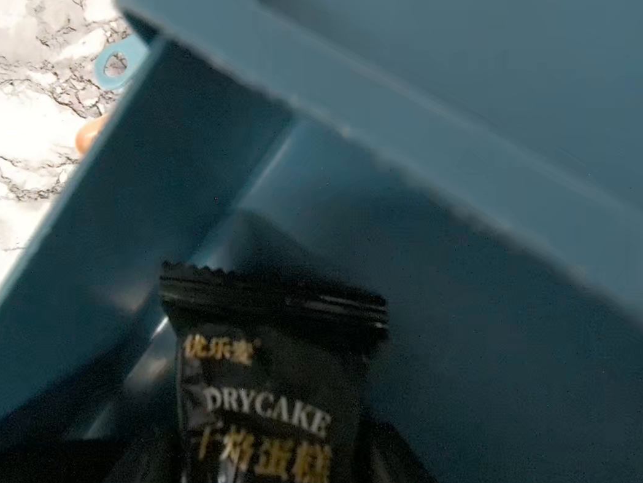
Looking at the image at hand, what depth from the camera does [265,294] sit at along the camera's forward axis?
0.088 meters

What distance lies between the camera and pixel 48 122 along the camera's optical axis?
0.284 m

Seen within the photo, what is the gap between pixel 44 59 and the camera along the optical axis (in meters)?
0.289

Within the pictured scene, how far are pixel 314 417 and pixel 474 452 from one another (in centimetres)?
4.0

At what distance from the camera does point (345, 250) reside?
106 mm

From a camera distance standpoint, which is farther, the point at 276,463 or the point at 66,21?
the point at 66,21

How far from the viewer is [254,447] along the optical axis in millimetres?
81

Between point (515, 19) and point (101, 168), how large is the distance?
0.178 ft

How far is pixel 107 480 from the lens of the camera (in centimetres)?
7.1

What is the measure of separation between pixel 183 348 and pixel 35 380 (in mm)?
30

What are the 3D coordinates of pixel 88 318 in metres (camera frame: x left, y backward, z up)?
(0.048, -0.079, -0.015)

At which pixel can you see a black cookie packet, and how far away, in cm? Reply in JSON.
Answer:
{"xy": [271, 396], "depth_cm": 8.3}

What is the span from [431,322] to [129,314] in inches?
2.83

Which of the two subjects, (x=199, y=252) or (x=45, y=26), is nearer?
(x=199, y=252)

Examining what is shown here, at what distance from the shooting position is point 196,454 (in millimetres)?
80

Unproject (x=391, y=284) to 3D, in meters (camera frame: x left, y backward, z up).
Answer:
(-0.016, -0.104, -0.009)

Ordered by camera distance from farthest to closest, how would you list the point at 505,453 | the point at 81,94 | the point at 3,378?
the point at 81,94 > the point at 505,453 > the point at 3,378

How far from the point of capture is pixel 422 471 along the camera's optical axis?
82 millimetres
